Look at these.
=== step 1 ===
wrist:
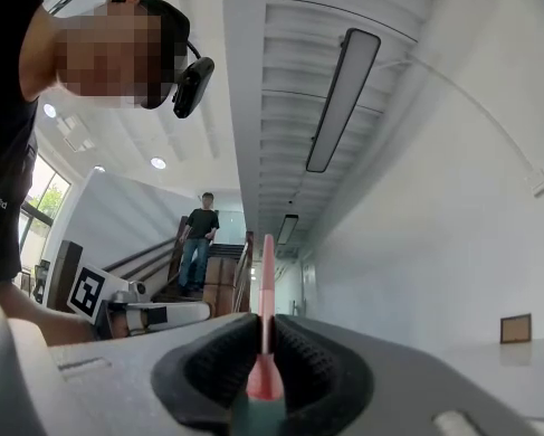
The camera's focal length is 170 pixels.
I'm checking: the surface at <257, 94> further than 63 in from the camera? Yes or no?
no
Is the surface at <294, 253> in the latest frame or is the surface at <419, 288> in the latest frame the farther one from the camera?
the surface at <294, 253> in the latest frame
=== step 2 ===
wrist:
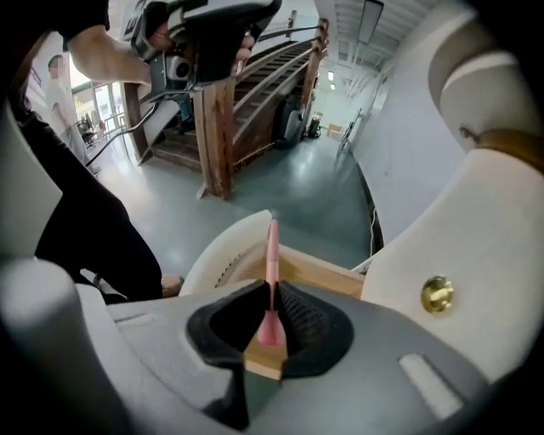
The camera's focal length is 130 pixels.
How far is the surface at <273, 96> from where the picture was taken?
44.1 in
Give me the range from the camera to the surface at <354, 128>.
112.8 in
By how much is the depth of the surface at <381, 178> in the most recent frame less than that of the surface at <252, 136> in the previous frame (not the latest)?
14.7 in
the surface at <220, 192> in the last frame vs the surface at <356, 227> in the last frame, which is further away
the surface at <356, 227> in the last frame
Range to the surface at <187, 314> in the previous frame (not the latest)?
7.6 in
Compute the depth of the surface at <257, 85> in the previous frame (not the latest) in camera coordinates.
43.1 in
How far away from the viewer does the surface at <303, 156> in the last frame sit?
70.4 in
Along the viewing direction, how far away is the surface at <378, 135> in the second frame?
57.2 in
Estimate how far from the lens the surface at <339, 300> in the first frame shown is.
80.7 in
